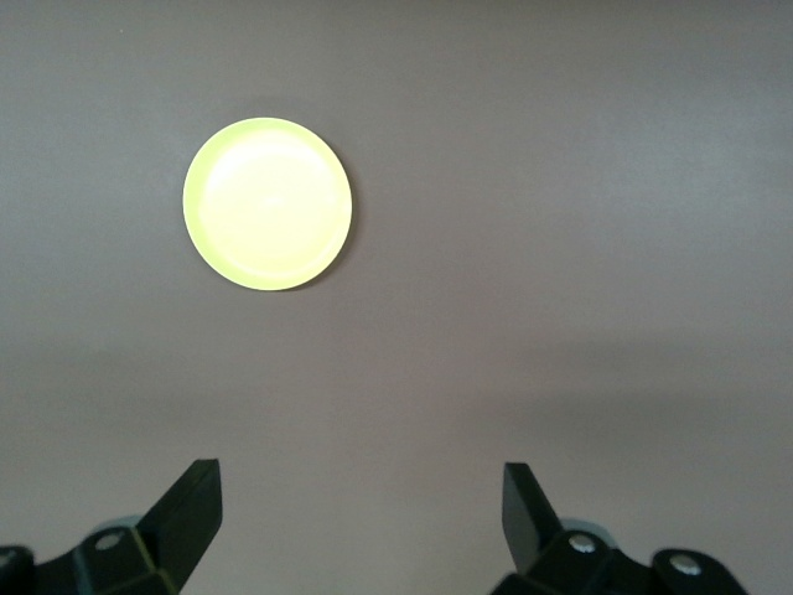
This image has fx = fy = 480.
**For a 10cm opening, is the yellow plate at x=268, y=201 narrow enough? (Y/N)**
N

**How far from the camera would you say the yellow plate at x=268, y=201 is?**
53.4cm

